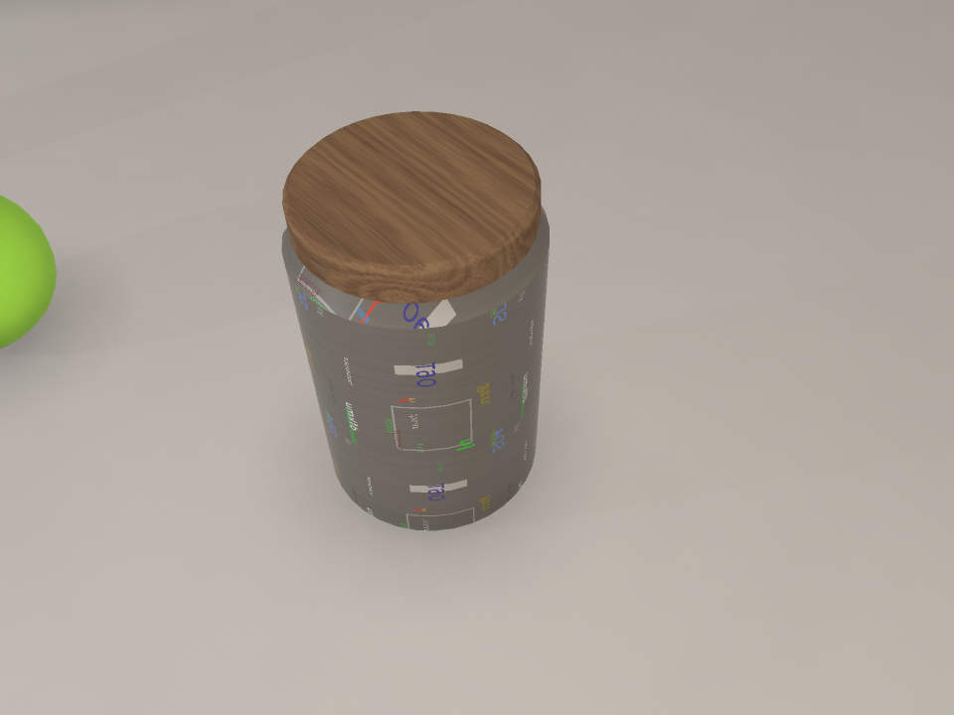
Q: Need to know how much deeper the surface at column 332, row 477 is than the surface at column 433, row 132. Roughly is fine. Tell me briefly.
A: by 8cm
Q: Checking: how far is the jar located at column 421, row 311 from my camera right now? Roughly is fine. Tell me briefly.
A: Depth: 25cm.
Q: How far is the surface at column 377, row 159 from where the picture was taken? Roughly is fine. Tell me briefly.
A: Roughly 27cm from the viewpoint.
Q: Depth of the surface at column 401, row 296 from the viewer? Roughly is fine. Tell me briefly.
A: The depth is 25cm.
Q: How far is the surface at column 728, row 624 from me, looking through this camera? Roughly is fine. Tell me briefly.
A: I'd say 32cm.
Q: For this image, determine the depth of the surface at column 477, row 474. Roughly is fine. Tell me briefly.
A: Somewhere near 31cm.
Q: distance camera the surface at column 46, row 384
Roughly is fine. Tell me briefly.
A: Maybe 39cm.
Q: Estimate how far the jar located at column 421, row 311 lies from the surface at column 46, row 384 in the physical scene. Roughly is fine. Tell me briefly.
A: The distance is about 23cm.
